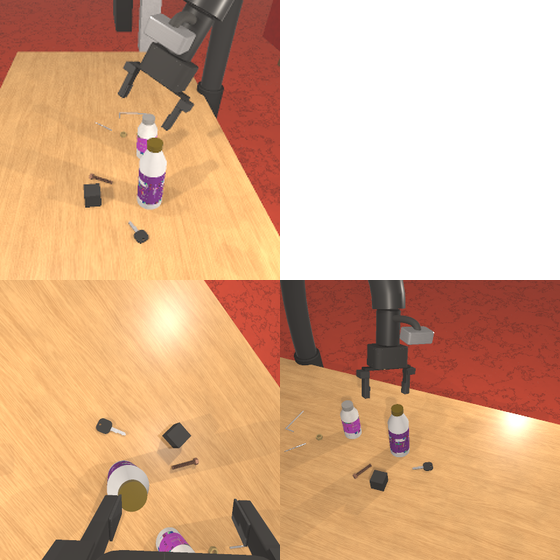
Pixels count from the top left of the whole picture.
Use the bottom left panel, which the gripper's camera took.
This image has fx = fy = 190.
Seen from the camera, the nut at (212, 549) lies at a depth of 35.2 cm.
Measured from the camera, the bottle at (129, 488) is 20.1 cm away.
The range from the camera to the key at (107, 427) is 36.1 cm.
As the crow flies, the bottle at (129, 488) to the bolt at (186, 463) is 19.5 cm.
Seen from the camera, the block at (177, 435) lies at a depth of 34.6 cm.
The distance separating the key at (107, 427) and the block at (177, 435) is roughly 12.7 cm.
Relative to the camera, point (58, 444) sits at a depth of 34.9 cm.
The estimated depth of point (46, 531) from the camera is 32.9 cm.
